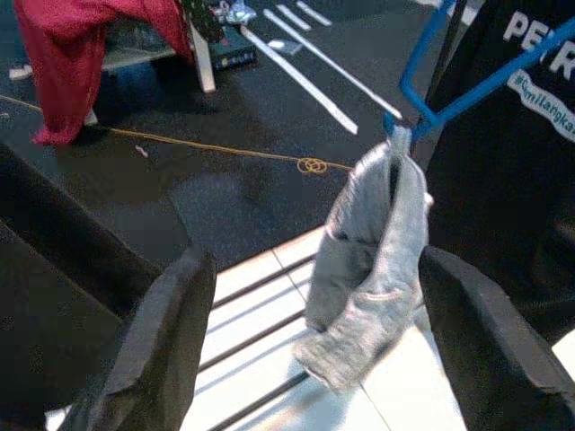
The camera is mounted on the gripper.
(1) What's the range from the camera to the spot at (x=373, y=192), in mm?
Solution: 311 mm
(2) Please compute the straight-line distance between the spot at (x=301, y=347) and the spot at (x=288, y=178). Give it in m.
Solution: 0.759 m
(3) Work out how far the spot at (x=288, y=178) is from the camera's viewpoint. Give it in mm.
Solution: 1117 mm
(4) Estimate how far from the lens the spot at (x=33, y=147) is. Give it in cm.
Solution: 114.6 cm
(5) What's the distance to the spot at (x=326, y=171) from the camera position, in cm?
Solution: 113.7 cm
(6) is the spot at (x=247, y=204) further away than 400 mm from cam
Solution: yes
